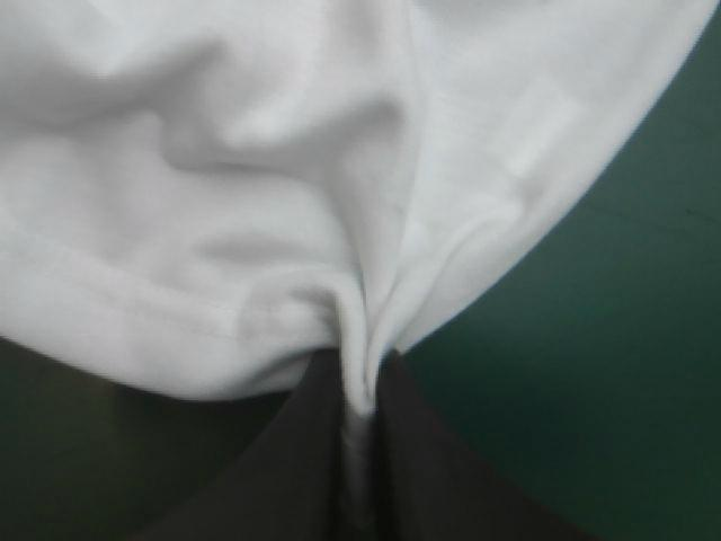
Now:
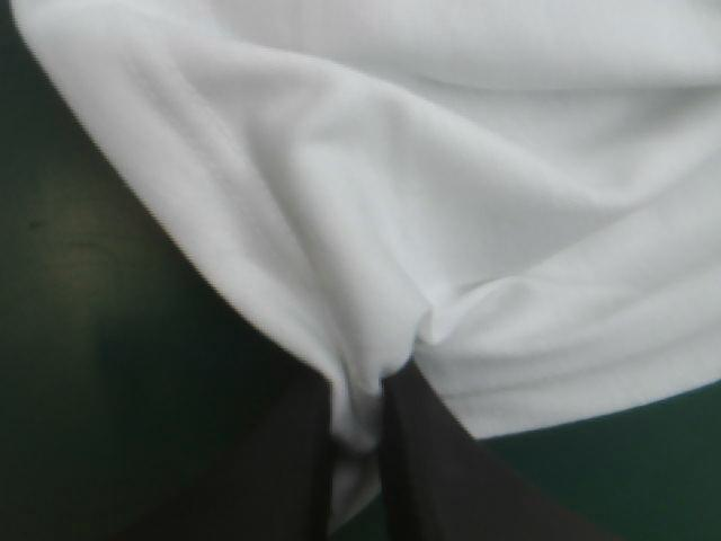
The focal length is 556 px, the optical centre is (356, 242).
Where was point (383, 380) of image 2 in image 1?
on the gripper
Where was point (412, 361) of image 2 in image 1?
on the gripper
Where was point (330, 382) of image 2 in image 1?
on the gripper
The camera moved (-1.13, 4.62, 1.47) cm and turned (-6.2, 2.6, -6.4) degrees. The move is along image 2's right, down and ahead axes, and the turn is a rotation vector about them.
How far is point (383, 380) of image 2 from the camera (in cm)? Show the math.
Match in image 1: it moves with the camera, so can't triangulate
Estimated depth ≈ 10.3 cm
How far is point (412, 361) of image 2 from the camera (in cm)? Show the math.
Match in image 1: it moves with the camera, so can't triangulate
Estimated depth ≈ 10.9 cm
